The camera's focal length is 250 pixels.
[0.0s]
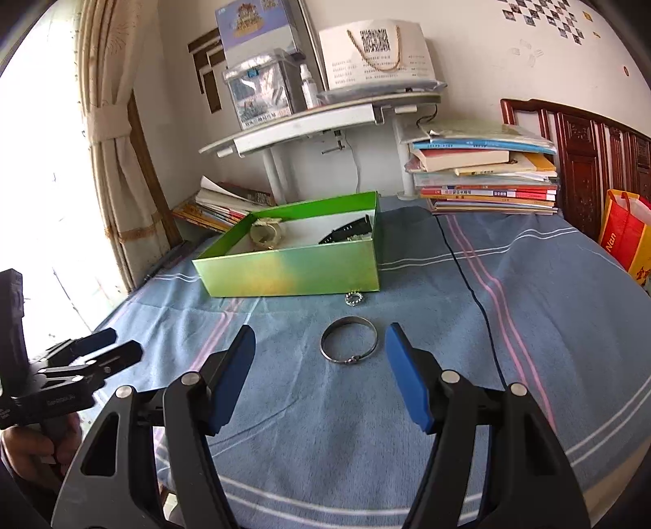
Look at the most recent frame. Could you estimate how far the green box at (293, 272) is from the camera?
The z-distance from the camera to the green box at (293, 272) is 31.8 cm.
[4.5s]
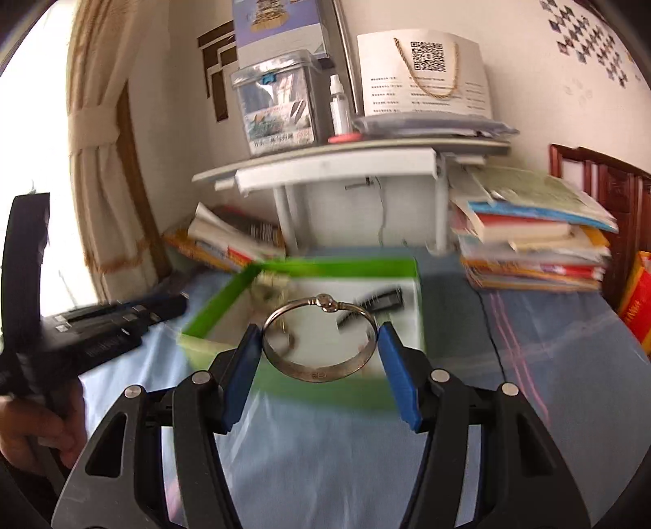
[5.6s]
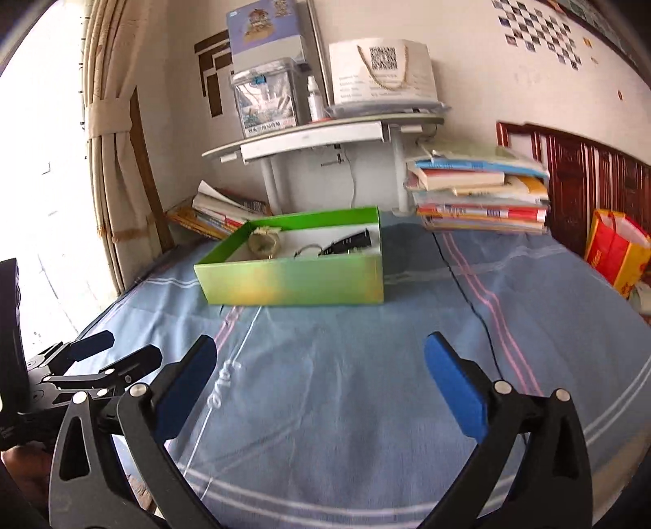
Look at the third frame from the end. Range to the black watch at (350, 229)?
The distance from the camera to the black watch at (350, 229) is 44.2 cm.
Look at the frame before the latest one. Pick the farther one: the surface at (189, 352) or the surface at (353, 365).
Between the surface at (189, 352) and the surface at (353, 365), the one lying at greater depth is the surface at (189, 352).
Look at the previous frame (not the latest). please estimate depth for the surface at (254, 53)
The camera's distance to the surface at (254, 53) comes out to 36.6 cm.
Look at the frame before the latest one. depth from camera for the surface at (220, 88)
The camera's distance to the surface at (220, 88) comes out to 48.8 cm.
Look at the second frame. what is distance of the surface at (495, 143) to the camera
The distance from the camera to the surface at (495, 143) is 21.2 cm.
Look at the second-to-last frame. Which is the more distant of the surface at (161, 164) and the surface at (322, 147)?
Between the surface at (161, 164) and the surface at (322, 147), the greater distance from the camera belongs to the surface at (161, 164).
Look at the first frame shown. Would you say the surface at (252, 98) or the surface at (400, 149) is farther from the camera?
Comparing how far the surface at (252, 98) and the surface at (400, 149) are from the camera, the farther is the surface at (400, 149).
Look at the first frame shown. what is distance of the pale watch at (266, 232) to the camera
The pale watch at (266, 232) lies at roughly 50.4 cm from the camera.
